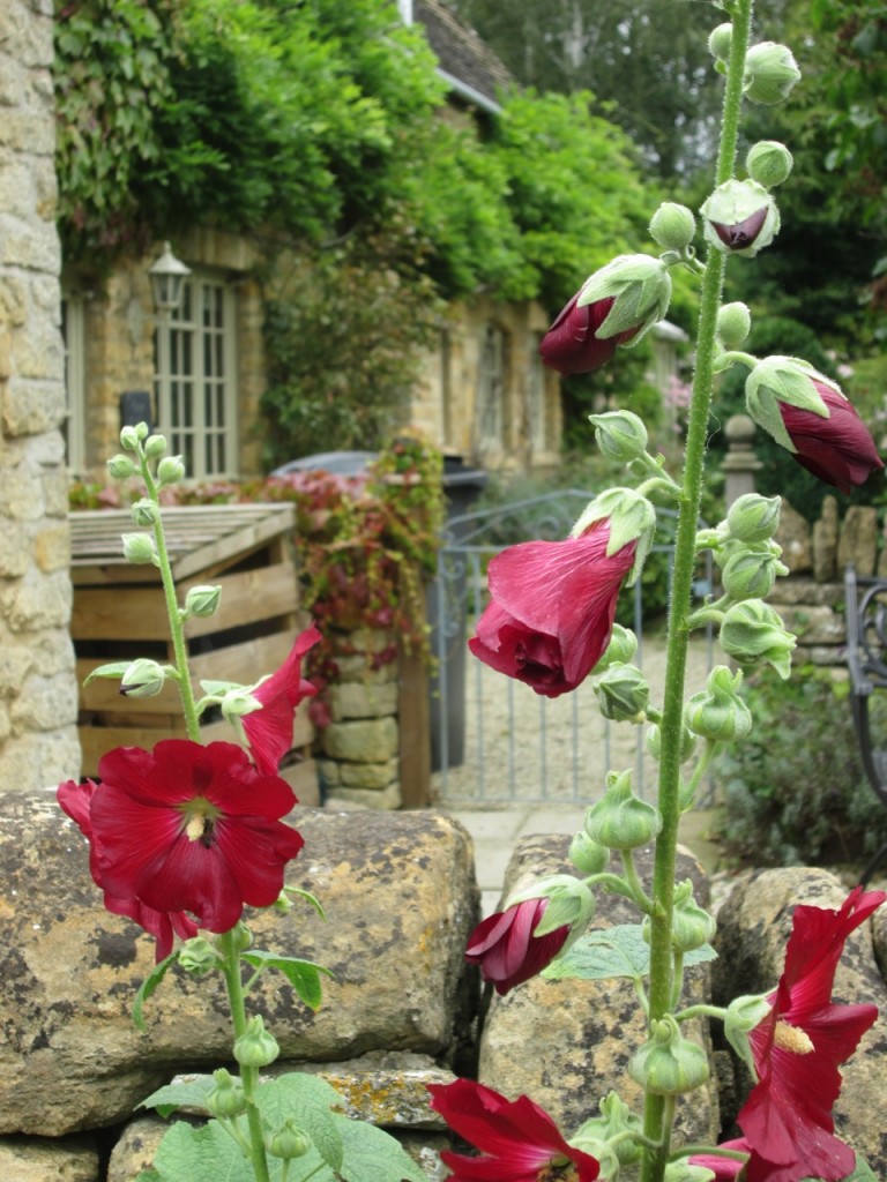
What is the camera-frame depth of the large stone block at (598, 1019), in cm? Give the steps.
Edges: (567, 835), (567, 1135)
Physical span across the line of sight: about 34.6 cm
Span in pixels = 1135 - 835 = 300 px
Focal length: about 1500 px
Depth = focal length * physical span / span in pixels = 1500 * 34.6 / 300 = 173.0 cm
